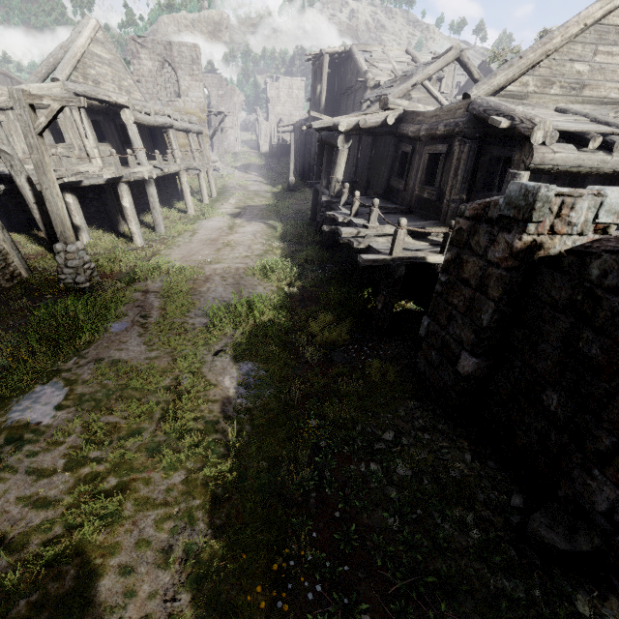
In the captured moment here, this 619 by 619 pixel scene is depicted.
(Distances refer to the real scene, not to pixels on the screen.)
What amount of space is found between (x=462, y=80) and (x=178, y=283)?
51.6 meters

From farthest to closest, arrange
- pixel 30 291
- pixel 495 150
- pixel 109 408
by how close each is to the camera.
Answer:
pixel 30 291 → pixel 495 150 → pixel 109 408

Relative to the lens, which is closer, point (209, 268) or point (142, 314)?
point (142, 314)

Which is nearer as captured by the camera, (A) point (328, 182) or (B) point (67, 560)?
(B) point (67, 560)

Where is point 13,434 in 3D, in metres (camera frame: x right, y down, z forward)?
(-4.13, 1.74, 4.31)

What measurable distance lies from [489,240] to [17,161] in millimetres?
13034

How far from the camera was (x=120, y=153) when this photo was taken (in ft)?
51.5

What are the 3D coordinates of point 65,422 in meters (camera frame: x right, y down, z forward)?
(-3.50, 1.62, 4.44)

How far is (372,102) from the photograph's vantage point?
17.4 meters

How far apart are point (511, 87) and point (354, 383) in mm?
8474

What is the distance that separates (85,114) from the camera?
12969mm

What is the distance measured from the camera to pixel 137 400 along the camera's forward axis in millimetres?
5004

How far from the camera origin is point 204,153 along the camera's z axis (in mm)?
23500

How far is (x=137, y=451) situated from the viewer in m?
4.07

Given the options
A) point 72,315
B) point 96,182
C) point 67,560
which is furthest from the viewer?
point 96,182

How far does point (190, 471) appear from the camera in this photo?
12.9 ft

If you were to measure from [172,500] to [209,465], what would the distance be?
54 centimetres

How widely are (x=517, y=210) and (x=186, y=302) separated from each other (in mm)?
7226

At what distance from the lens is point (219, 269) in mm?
10391

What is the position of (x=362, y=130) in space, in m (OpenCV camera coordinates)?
(2.00, -6.81, 11.74)

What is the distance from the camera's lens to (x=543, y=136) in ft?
19.8

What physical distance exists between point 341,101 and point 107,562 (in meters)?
33.0

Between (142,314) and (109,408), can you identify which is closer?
(109,408)
